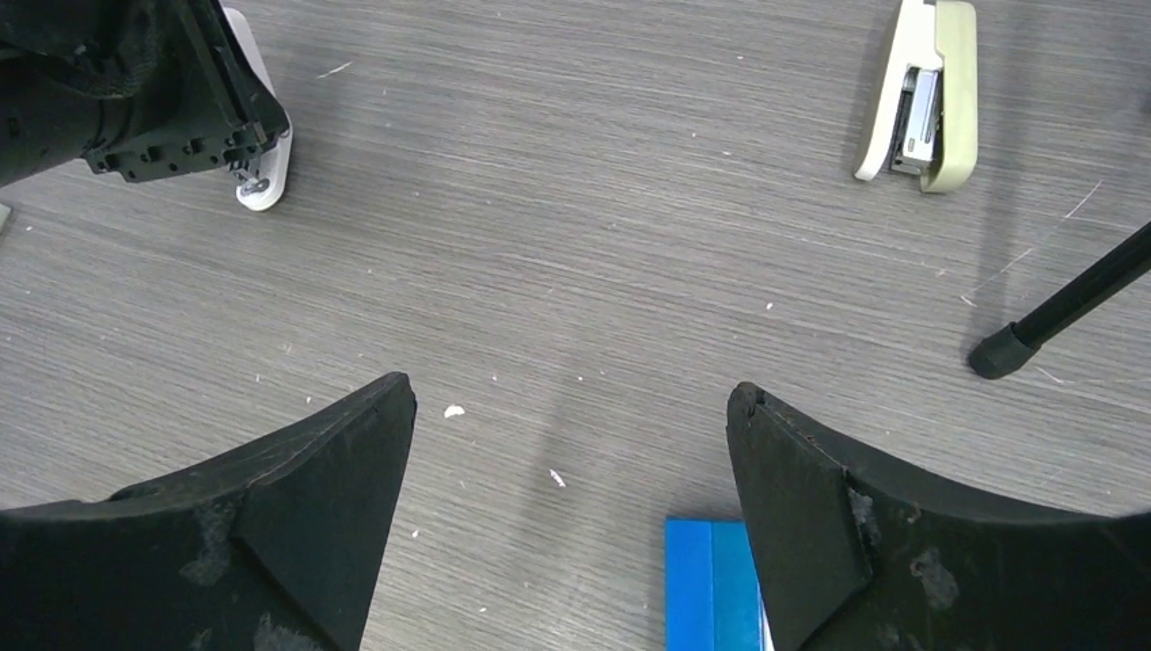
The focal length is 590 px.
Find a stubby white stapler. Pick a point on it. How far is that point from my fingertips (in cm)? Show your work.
Where the fingertips would meet: at (566, 394), depth ≈ 14.9 cm
Stubby white stapler: at (920, 129), depth ≈ 29.0 cm
Forward = object depth − fingertip depth = 29.0 − 14.9 = 14.1 cm
Right of the fingertips ≈ 17.4 cm
Down from the fingertips ≈ -11.6 cm
Straight-line distance = √(forward² + right² + down²) = √(14.1² + 17.4² + (-11.6)²) = 25.2 cm
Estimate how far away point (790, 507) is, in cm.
10.4
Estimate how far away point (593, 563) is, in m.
0.277
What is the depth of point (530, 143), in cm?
34.5
